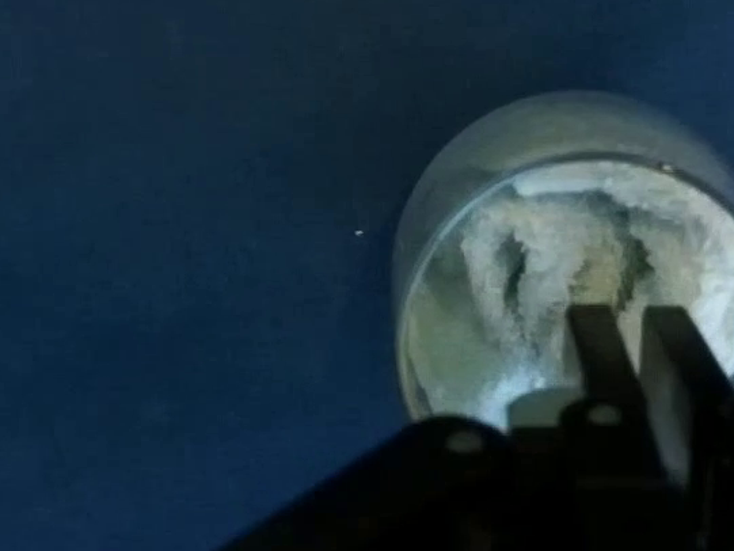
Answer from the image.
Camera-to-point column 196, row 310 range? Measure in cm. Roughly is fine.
30 cm
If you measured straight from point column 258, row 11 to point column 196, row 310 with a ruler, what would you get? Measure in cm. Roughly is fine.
9 cm
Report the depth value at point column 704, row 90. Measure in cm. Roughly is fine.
26 cm
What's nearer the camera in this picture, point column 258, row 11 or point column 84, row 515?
Point column 258, row 11
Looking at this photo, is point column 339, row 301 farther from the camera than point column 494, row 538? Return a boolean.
True
